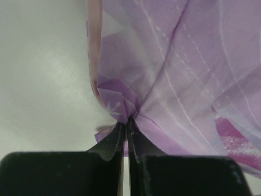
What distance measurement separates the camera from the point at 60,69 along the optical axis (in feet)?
0.377

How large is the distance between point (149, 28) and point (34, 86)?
97 millimetres

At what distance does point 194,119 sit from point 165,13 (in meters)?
0.097

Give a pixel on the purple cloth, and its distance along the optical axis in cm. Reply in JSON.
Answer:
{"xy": [171, 65], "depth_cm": 12.0}

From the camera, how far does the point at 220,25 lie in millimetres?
103

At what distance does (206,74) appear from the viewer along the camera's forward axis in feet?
0.404

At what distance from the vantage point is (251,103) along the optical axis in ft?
0.460

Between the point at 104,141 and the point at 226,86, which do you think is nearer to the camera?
the point at 104,141

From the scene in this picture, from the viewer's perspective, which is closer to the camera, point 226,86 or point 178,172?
point 178,172

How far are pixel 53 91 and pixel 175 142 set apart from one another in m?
0.130

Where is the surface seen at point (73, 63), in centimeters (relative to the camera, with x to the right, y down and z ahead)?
(-4.0, -2.5, 11.2)

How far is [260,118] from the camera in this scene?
0.150m

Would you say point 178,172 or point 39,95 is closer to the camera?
point 178,172

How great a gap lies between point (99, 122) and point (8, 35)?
0.302 feet

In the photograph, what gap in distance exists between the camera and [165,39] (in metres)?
0.109

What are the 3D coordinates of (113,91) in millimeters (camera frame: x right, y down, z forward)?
(-14, -6, 129)

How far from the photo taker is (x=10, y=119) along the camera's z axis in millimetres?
144

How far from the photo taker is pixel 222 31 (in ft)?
0.344
